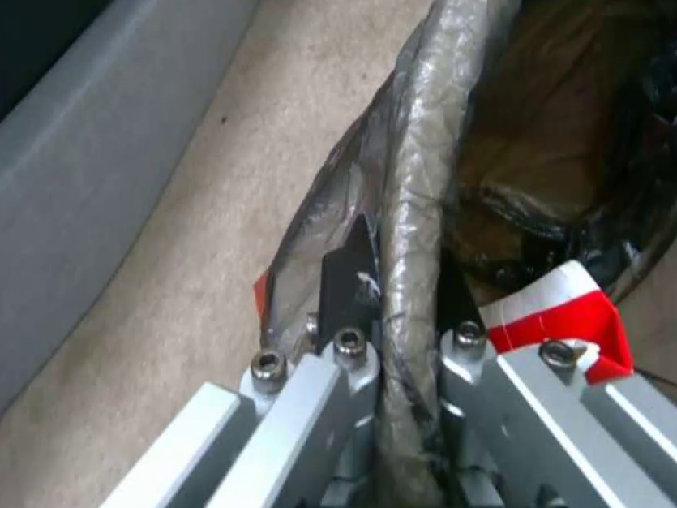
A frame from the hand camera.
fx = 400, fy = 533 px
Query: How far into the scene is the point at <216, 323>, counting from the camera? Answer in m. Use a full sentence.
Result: The distance between the lens and the point at <216, 323> is 0.483m.
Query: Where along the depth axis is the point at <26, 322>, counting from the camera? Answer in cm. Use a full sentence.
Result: The point at <26, 322> sits 41.0cm from the camera.
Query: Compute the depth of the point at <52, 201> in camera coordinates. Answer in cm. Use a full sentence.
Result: The point at <52, 201> lies at roughly 39.0cm from the camera.
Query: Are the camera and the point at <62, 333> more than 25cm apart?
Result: yes
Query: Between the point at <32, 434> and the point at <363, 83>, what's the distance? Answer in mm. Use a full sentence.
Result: Going straight from the point at <32, 434> to the point at <363, 83> covers 575mm.
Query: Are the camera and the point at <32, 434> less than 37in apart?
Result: yes
